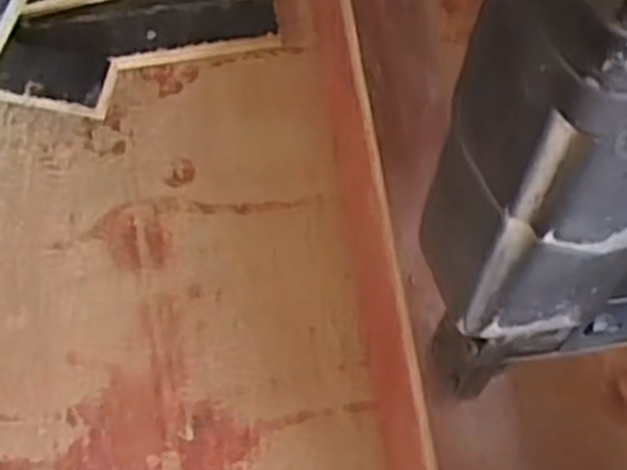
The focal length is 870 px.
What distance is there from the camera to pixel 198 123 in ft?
1.76

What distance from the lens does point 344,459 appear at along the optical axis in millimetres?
465

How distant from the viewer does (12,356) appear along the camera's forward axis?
482mm

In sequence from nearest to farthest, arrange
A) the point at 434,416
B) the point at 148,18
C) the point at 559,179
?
the point at 559,179, the point at 434,416, the point at 148,18

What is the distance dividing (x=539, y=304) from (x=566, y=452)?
0.715ft

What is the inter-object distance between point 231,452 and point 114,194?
16.7cm

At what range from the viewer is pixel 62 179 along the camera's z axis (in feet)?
1.70

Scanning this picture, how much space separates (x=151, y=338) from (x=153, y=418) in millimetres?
44

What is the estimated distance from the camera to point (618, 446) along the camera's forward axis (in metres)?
0.48

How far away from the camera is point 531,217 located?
0.26 m

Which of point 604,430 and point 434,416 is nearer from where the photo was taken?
point 434,416

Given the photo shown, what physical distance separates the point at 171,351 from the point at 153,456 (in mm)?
57

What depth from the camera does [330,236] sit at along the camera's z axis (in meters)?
0.51

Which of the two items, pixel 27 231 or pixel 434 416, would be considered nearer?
pixel 434 416

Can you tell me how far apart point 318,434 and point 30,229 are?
0.671ft

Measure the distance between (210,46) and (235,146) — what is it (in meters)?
0.07

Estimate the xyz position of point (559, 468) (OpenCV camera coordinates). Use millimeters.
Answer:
(135, 128, 478)

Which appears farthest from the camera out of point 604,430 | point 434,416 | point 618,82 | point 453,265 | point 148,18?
point 148,18

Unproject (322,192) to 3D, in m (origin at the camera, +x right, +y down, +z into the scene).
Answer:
(0.005, -0.025, 0.520)

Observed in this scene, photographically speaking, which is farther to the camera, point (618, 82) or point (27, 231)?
point (27, 231)

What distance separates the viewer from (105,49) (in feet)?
1.75

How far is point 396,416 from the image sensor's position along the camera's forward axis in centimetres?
47.1

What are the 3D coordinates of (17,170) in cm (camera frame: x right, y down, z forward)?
(-17.6, -3.8, 52.1)
